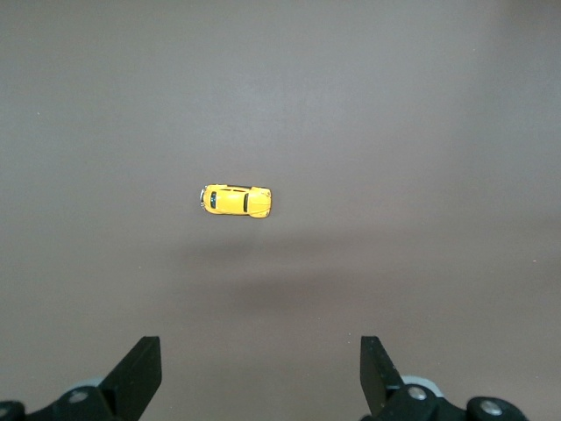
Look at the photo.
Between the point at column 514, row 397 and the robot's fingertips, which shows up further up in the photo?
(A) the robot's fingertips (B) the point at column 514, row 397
A
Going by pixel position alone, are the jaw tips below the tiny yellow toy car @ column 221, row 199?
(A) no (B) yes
B
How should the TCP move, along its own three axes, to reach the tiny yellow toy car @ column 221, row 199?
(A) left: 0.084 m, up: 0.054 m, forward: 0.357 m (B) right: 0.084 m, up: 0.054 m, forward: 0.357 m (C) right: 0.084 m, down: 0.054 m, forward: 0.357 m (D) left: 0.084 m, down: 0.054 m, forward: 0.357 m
A
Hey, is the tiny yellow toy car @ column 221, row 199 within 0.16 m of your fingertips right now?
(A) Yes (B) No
B
